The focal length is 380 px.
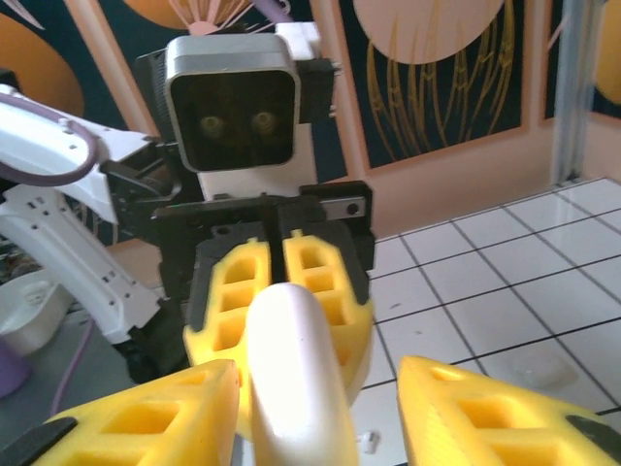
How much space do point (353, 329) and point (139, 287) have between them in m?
0.390

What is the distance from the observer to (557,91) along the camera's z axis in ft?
2.338

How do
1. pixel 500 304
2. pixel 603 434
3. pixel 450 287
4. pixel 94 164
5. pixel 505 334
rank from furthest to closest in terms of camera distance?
pixel 450 287 → pixel 500 304 → pixel 505 334 → pixel 94 164 → pixel 603 434

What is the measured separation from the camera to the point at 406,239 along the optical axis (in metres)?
0.714

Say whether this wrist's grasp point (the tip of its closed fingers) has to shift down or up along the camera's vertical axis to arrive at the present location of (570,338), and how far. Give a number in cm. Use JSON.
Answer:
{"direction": "down", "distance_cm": 8.7}

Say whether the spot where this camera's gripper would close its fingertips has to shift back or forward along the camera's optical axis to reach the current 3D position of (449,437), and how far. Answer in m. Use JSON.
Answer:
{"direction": "back", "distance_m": 0.032}

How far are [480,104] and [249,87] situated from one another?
0.708m

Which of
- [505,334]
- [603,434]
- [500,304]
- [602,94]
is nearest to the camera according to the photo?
[603,434]

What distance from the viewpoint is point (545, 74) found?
2.284ft

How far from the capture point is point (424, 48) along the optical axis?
25.64 inches

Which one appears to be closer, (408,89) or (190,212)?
(190,212)

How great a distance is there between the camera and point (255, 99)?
0.408 feet

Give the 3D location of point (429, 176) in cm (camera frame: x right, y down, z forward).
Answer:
(23.8, -12.2, 76.5)

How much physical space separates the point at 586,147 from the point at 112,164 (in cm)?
83.4

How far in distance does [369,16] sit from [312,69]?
0.575 metres

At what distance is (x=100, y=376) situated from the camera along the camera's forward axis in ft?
2.008

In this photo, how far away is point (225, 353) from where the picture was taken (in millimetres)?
114

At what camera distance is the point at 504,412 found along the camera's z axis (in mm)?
70

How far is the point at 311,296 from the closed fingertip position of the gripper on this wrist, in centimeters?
2.2

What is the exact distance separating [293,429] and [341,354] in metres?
0.038

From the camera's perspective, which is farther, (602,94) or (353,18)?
(602,94)

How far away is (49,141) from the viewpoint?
0.955 ft

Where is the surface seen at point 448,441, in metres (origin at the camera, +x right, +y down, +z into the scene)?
(0.023, 0.033, 0.062)

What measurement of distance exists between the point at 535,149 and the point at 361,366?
814mm

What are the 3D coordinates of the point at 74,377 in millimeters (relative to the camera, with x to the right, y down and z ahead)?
(-387, 230, 623)

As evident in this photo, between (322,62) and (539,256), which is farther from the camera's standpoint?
(539,256)

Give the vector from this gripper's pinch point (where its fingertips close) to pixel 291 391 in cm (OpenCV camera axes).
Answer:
(-0.6, -0.1, -0.9)
